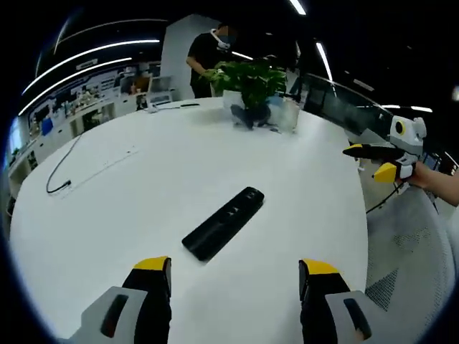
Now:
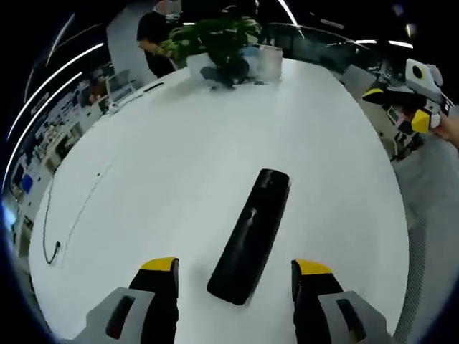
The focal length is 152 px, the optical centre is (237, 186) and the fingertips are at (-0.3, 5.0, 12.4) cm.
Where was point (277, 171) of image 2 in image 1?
[257, 190]
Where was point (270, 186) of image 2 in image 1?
[252, 198]
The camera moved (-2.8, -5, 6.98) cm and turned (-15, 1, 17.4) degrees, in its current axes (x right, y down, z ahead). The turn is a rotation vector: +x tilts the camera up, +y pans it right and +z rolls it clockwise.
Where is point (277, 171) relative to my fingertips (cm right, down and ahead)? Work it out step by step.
In image 1: (257, 190)
Lens distortion: small
With the camera's turn undone = (257, 190) rotated by (15, -1, -17.4) degrees = (249, 144)
Disparity in x = 249 − 277 = -28 px
Pixels from centre = 249 − 237 = 12 px
Depth = (focal length × move right − pixels from centre × move ahead) ÷ disparity = (152 × (-2.8) − 12 × 6.98) ÷ (-28) = (-425.6 − 83.76) ÷ (-28) = -509.36 ÷ (-28) = 18.2 cm
Right of the camera = (x − centre x) × depth ÷ focal length = (277 − 237) × 18.2 ÷ 152 = 4.8 cm
Down from the camera = (y − centre y) × depth ÷ focal length = (171 − 186) × 18.2 ÷ 152 = -1.8 cm
From the fingertips = (right, down, depth) − fingertips = (4.8, -1.8, 18.2) − (-0.3, 5.0, 12.4) = (5.1, -6.8, 5.8) cm
Between the fingers? no
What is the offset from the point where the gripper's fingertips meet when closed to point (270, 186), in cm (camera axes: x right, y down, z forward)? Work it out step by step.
In image 1: (252, 198)
Lens distortion: small
With the camera's turn undone = (252, 198) rotated by (15, -1, -17.4) degrees = (246, 154)
Disparity in y = 154 − 186 = -32 px
Pixels from centre = 154 − 186 = -32 px
Depth = (focal length × move down − pixels from centre × move ahead) ÷ disparity = (152 × (-5) − (-32) × 6.98) ÷ (-32) = (-760 − (-223.36)) ÷ (-32) = -536.64 ÷ (-32) = 16.8 cm
Right of the camera = (x − centre x) × depth ÷ focal length = (270 − 237) × 16.8 ÷ 152 = 3.6 cm
Down from the camera = (y − centre y) × depth ÷ focal length = (186 − 186) × 16.8 ÷ 152 = 0.0 cm
From the fingertips = (right, down, depth) − fingertips = (3.6, 0.0, 16.8) − (-0.3, 5.0, 12.4) = (3.9, -5.0, 4.4) cm
Between the fingers? no
